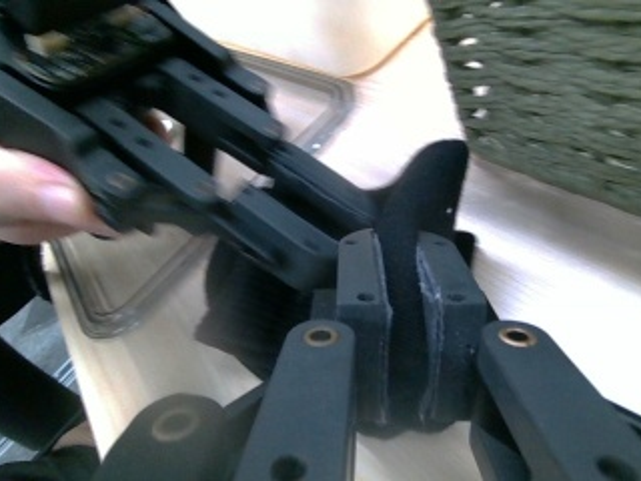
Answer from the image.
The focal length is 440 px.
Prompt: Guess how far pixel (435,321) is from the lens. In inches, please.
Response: About 2.9 in

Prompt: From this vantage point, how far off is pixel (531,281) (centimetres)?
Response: About 14.3 cm

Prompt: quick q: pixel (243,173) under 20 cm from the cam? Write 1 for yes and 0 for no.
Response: 0

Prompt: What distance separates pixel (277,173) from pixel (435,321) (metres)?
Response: About 0.092 m

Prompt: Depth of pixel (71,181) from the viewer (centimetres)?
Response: About 13.3 cm

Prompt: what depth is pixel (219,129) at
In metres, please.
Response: About 0.162 m

